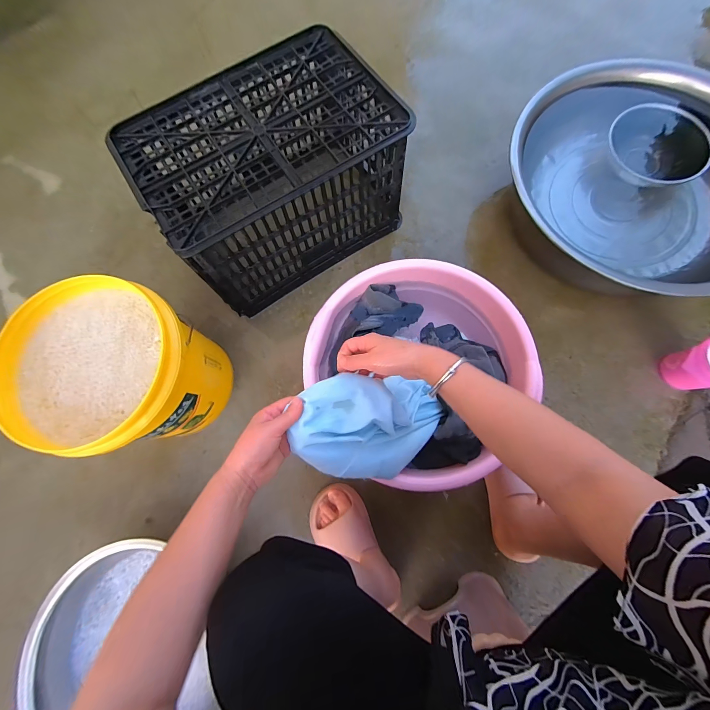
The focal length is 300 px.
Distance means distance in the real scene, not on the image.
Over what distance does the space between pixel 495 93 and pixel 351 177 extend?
2.300 ft

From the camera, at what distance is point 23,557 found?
23.91 inches

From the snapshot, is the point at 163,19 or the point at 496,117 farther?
the point at 163,19

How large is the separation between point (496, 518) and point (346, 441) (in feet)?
1.27

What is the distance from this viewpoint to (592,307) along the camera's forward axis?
0.68 meters

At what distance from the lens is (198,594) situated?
273mm

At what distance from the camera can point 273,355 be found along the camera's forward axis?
68.6 cm

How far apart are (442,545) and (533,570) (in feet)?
0.57

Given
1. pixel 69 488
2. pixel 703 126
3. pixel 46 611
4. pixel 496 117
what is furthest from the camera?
pixel 496 117

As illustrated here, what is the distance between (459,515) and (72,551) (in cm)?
76.6

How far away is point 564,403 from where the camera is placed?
64.3 cm

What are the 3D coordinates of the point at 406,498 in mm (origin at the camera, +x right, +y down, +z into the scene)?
(108, 305, 638)

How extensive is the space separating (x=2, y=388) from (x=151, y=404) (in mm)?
214

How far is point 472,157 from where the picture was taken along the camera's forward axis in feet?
2.66

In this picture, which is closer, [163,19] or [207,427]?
[207,427]

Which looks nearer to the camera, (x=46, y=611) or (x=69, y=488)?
(x=46, y=611)

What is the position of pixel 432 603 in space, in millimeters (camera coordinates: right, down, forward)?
(145, 462, 558)

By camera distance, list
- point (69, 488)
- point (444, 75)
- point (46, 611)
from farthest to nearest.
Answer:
point (444, 75) > point (69, 488) > point (46, 611)

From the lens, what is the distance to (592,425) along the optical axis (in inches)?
24.59

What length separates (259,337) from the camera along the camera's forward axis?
27.51 inches

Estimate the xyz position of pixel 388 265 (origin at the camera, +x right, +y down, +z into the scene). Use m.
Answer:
(0.062, -0.165, 0.553)

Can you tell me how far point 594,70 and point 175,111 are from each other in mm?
838

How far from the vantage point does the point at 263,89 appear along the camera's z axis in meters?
0.60
